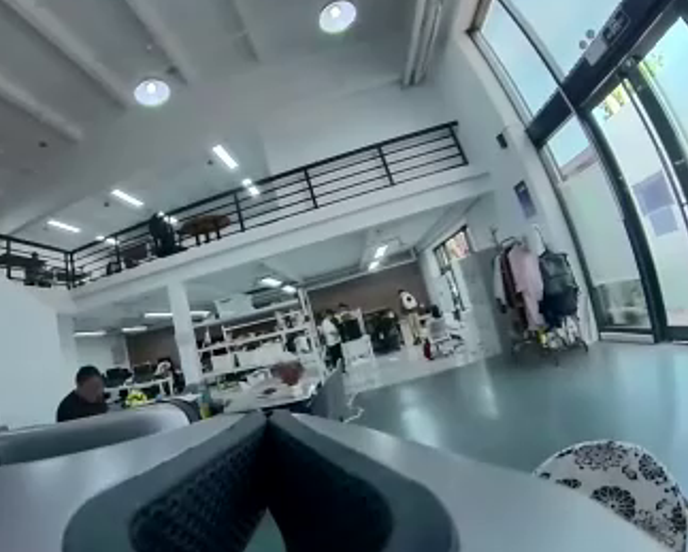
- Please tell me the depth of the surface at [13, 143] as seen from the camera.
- Roughly 165.9 in from the viewpoint.
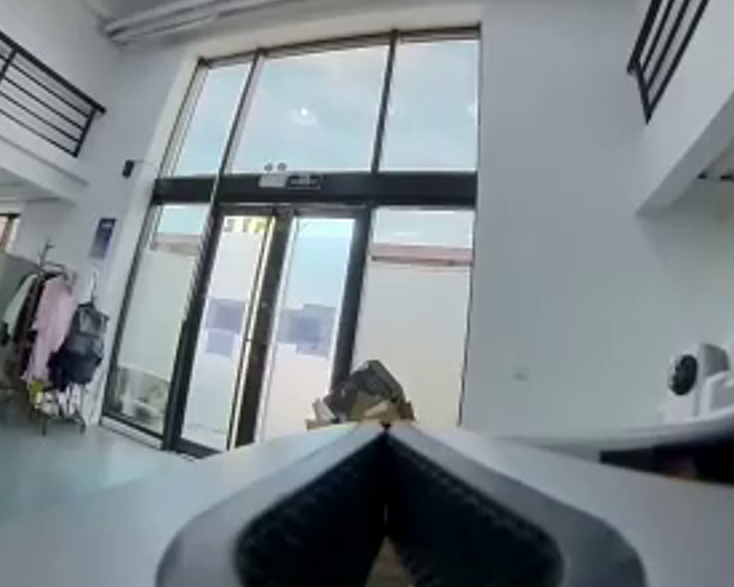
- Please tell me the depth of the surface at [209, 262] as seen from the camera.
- Roughly 150.5 in from the viewpoint.
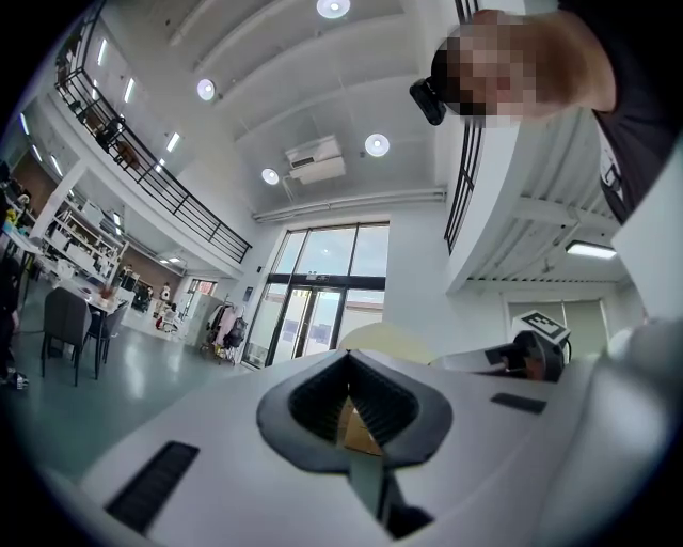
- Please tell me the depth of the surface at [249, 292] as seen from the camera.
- Roughly 171.1 in from the viewpoint.
